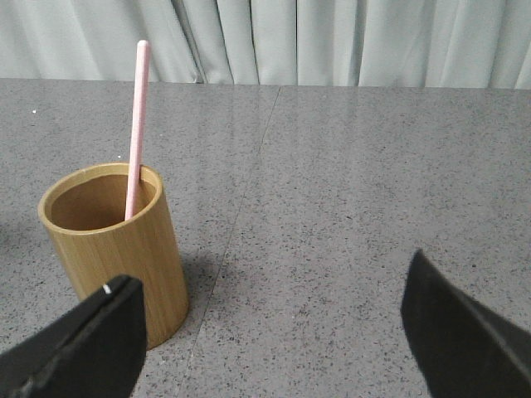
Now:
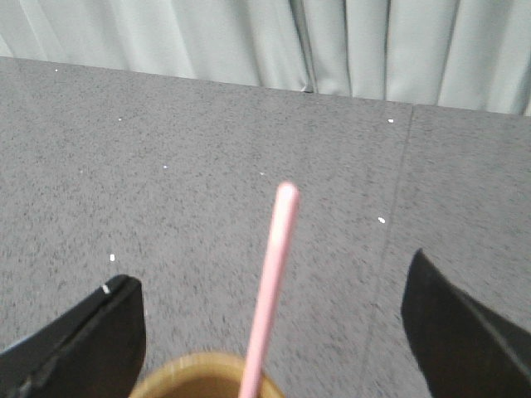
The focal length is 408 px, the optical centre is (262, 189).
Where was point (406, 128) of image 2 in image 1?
[273, 99]
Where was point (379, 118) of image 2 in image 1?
[254, 95]
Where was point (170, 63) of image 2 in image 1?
[79, 68]
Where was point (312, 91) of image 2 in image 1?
[202, 82]
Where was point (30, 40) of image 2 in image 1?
out of view
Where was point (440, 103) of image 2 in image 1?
[299, 83]
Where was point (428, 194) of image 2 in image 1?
[286, 135]
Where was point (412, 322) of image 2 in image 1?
on the gripper
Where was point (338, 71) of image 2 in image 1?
[220, 63]
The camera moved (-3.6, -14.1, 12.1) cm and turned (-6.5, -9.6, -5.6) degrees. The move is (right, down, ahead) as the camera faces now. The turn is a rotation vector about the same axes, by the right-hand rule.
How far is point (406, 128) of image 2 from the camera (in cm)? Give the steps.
Match in image 1: (273, 99)
Lens distortion: small
Corrected for the turn = (273, 99) rotated by (6.5, 9.6, 5.6) degrees = (356, 52)
Parallax in y = 52 - 128 = -76 px
Pixels from centre = 52 - 189 = -137 px
Depth = (focal length * move down - pixels from centre * move ahead) / parallax = (408 * (-14.1) - (-137) * 12.1) / (-76) = (-5752.8 - (-1657.7)) / (-76) = -4095.1 / (-76) = 53.9 cm
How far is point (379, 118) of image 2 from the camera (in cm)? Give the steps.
Match in image 1: (254, 95)
Lens distortion: small
Corrected for the turn = (254, 95) rotated by (6.5, 9.6, 5.6) degrees = (336, 46)
Parallax in y = 46 - 118 = -72 px
Pixels from centre = 46 - 189 = -143 px
Depth = (focal length * move down - pixels from centre * move ahead) / parallax = (408 * (-14.1) - (-143) * 12.1) / (-72) = (-5752.8 - (-1730.3)) / (-72) = -4022.5 / (-72) = 55.9 cm
